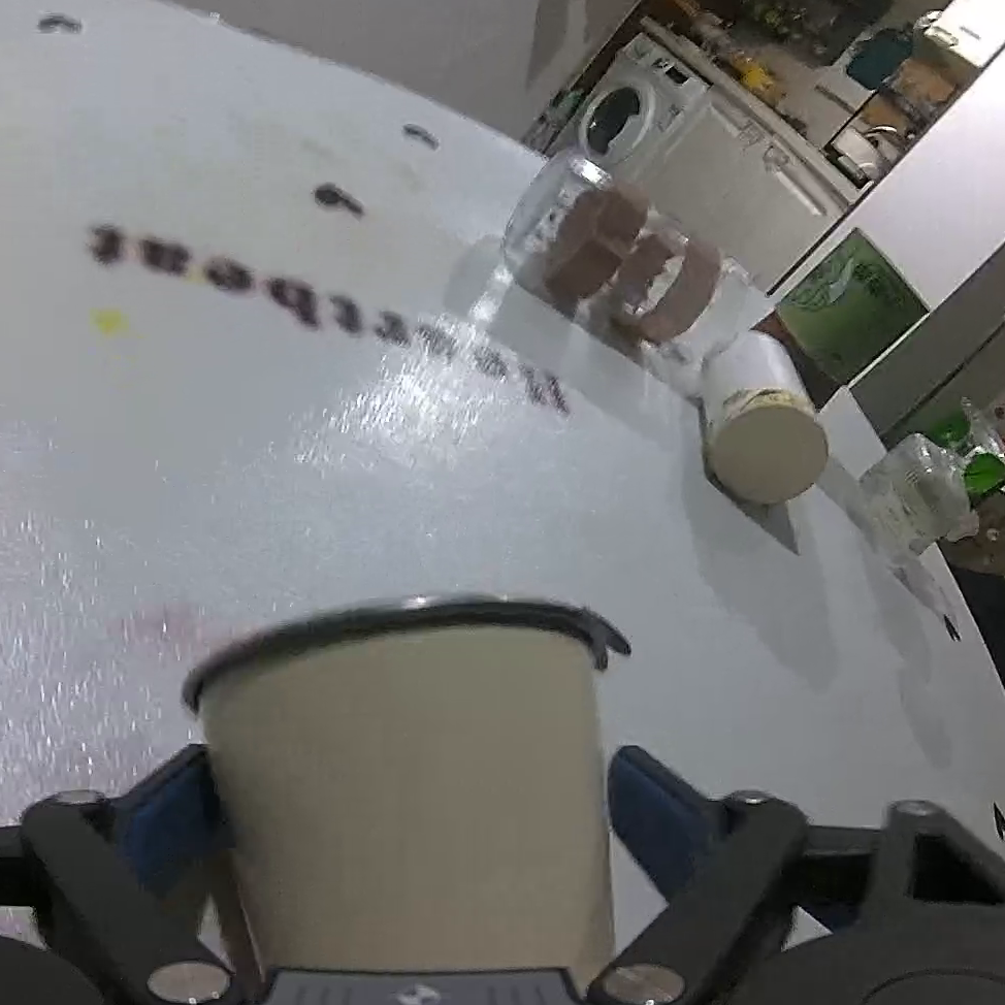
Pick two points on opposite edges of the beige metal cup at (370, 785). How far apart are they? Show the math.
Physical span ≈ 6.6 cm
Opposite edges: (216, 778), (603, 796)
Apparent span = √((603 − 216)² + (796 − 778)²) = 387 px
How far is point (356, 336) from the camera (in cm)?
28.7
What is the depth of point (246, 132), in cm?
34.8
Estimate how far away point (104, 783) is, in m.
0.151
